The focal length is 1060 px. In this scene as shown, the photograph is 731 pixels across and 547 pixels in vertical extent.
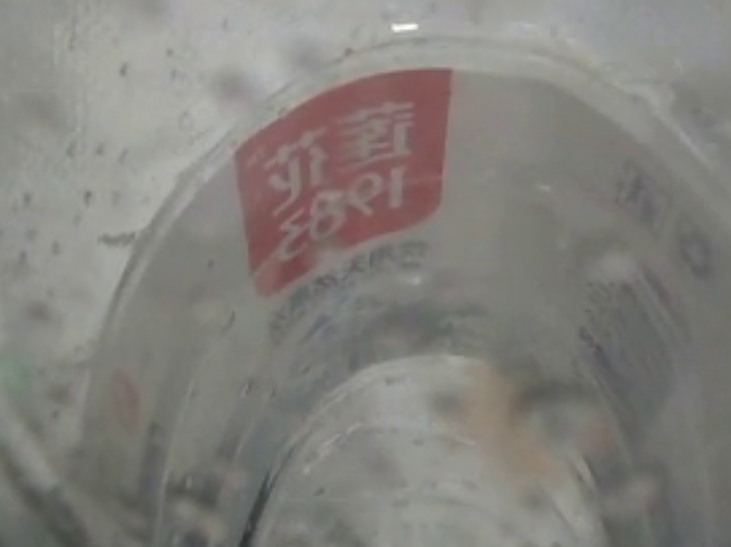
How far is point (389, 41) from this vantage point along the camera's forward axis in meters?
0.279

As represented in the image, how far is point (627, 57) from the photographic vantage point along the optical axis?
0.917 feet

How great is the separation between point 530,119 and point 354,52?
0.162 feet

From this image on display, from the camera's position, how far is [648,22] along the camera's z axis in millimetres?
281

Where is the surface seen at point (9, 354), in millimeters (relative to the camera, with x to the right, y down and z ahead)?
(-85, 19, 261)

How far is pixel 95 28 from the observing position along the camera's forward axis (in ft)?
0.910

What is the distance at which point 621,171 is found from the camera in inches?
10.88

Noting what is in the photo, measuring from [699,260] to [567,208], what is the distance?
0.038 m

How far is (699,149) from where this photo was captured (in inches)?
10.93

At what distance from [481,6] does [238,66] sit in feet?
0.217

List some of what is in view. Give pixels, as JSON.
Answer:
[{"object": "clear bottle", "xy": [465, 154]}]

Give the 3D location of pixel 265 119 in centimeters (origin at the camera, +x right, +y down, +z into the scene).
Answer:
(-2.5, -4.0, 27.7)

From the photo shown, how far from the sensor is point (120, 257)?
0.888 feet

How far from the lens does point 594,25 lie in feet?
0.920
